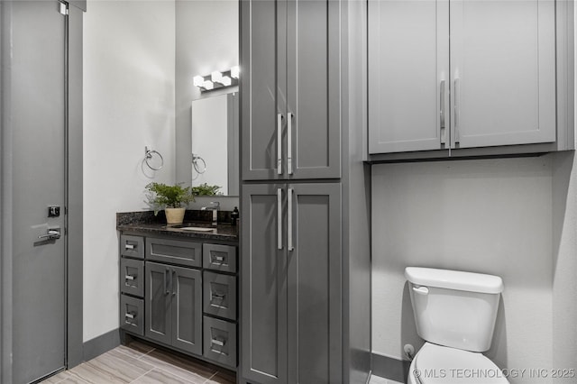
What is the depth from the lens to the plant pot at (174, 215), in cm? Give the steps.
Edges: (164, 210), (185, 210)
Physical size across the view ≈ 18.2 cm
Size in the image = 185 - 164 = 21 px
Focal length ≈ 290 px
Depth = focal length * physical size / size in the image = 290 * 18.2 / 21 = 251.3 cm
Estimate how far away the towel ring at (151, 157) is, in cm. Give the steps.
Edges: (153, 149), (153, 170)
Physical size across the view ≈ 19.1 cm
Size in the image = 170 - 149 = 21 px
Depth = focal length * physical size / size in the image = 290 * 19.1 / 21 = 263.8 cm
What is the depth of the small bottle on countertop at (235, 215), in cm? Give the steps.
Edges: (235, 206), (235, 225)
Physical size across the view ≈ 15.6 cm
Size in the image = 225 - 206 = 19 px
Depth = focal length * physical size / size in the image = 290 * 15.6 / 19 = 238.1 cm
